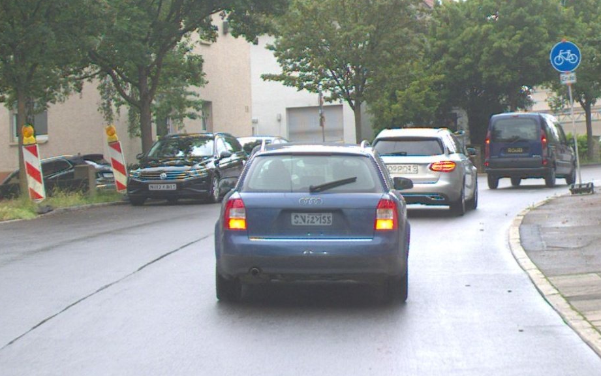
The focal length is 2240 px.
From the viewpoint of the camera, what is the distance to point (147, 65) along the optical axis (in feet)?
183

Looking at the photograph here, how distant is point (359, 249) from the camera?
62.0 feet

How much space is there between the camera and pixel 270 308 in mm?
19178

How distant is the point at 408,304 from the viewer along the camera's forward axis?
19351mm

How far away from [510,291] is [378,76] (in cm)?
4655

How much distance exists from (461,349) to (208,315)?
10.7 feet

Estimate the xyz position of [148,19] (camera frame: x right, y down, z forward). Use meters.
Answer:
(-3.36, -3.72, 49.66)

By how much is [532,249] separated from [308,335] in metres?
10.3

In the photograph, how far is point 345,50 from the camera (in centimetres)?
6621

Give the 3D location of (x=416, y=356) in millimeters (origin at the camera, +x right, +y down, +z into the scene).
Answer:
(795, 1152, 15391)

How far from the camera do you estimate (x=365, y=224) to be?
18.9 meters

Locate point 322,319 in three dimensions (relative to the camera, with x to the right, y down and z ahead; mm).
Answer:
(174, 1050, 17977)

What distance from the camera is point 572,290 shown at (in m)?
20.6

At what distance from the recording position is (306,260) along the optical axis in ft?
62.0

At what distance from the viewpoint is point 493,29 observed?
7690 cm
